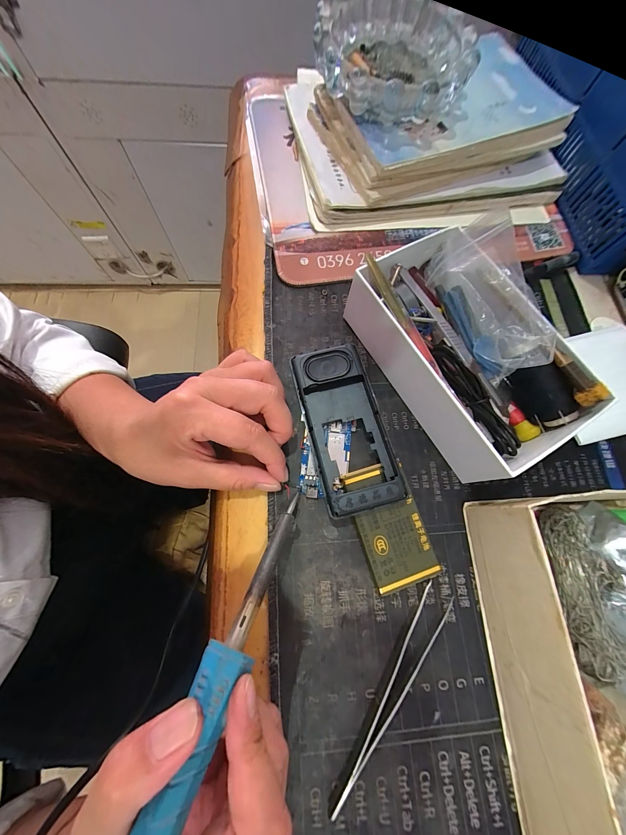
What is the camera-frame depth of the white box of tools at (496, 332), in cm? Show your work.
Edges: (406, 245), (541, 460)
Actual span across the line of sight ≈ 18.6 cm
Span in the image = √((541 - 406)² + (460 - 245)²) = 254 px
Focal length ≈ 280 px
Depth = focal length · actual span / span in the image = 280 · 18.6 / 254 = 20.5 cm
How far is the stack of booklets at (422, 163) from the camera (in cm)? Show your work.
Edges: (299, 155), (576, 109)
Actual span across the line of sight ≈ 28.2 cm
Span in the image = √((576 - 299)² + (155 - 109)²) = 281 px
Depth = focal length · actual span / span in the image = 280 · 28.2 / 281 = 28.1 cm
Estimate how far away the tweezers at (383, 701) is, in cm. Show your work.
Edges: (446, 604), (345, 804)
Actual span across the line of sight ≈ 13.4 cm
Span in the image = √((446 - 345)² + (804 - 604)²) = 224 px
Depth = focal length · actual span / span in the image = 280 · 13.4 / 224 = 16.8 cm
